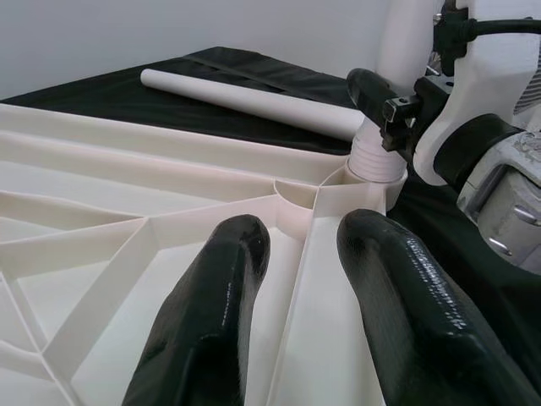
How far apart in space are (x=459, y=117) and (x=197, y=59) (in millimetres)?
548

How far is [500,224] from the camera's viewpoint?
0.167 m

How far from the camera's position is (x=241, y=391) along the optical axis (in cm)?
6.6

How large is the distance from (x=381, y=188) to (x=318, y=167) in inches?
2.37

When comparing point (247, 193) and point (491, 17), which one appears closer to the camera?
point (491, 17)

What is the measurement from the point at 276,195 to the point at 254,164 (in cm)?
5.5

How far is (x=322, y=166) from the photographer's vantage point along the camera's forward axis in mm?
310

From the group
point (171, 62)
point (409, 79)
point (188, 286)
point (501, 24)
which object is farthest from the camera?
point (171, 62)

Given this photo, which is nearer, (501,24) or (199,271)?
(199,271)

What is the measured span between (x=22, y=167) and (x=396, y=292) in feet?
1.243

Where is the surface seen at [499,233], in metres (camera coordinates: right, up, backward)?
(0.114, -0.016, -0.169)

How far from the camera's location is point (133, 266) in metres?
0.224

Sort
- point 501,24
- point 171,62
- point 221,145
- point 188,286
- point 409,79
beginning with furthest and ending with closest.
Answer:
1. point 171,62
2. point 221,145
3. point 409,79
4. point 501,24
5. point 188,286

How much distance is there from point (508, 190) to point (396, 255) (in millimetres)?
130

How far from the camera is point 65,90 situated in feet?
1.592

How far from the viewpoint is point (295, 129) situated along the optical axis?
426 millimetres

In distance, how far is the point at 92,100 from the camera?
47.8 centimetres

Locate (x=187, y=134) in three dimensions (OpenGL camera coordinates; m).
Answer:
(-0.082, 0.065, -0.329)

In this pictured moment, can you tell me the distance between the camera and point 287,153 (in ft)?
1.021

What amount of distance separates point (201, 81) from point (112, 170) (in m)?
0.225

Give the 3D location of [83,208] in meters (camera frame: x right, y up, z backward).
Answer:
(-0.150, -0.006, -0.268)

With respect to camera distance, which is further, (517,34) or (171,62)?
(171,62)

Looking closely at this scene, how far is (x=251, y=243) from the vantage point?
3.11 inches
